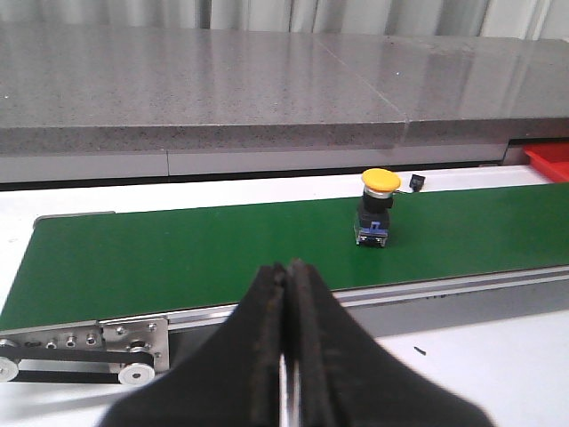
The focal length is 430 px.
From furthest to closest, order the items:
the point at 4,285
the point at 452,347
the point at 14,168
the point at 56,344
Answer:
1. the point at 14,168
2. the point at 4,285
3. the point at 452,347
4. the point at 56,344

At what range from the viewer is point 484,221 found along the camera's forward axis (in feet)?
1.656

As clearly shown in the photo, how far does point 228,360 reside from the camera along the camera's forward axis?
0.071 metres

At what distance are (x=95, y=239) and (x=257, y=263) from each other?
16.2cm

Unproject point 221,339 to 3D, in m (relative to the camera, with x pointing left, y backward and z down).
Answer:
(0.012, -0.080, 0.027)

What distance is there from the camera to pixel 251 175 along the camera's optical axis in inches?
27.57

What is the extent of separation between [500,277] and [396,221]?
4.63 inches

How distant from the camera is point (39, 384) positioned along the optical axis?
1.216 feet

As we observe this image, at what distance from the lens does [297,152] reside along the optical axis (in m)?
0.693

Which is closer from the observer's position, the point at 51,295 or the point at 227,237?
the point at 51,295

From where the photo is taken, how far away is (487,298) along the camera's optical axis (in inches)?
19.63

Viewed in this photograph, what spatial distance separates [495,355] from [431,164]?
0.399m

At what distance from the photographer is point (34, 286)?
37.4cm

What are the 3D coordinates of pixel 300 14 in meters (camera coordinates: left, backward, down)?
(-0.043, -1.192, -0.487)

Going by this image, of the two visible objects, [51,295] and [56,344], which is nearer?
[56,344]

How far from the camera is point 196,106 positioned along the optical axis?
0.677m

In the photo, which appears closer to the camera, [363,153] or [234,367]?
[234,367]

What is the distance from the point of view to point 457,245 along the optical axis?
0.461m

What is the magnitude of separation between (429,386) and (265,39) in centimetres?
110.9

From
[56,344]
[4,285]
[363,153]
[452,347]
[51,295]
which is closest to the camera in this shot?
[56,344]

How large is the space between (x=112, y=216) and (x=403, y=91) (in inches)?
22.85

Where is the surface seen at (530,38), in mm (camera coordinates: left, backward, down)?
(-768, -1377, -486)

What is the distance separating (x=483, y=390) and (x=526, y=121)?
1.666 feet
